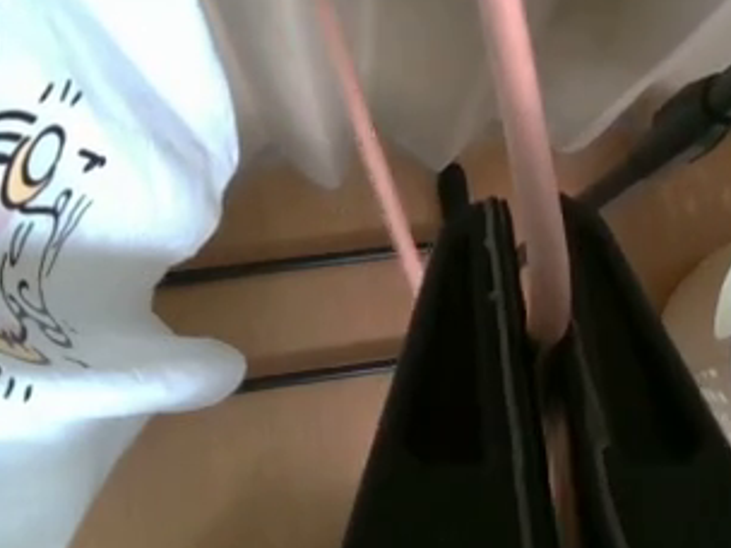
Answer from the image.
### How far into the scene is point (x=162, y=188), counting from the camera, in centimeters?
Point (x=162, y=188) sits about 64.4 centimeters away.

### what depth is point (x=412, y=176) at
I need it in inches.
That's 46.6 inches.

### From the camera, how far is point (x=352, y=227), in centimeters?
Roughly 117.3 centimeters from the viewpoint.

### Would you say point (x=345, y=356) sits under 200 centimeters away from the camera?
yes

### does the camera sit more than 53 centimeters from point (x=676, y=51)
yes

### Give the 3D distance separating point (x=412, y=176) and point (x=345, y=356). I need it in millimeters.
Looks like 286 millimeters.

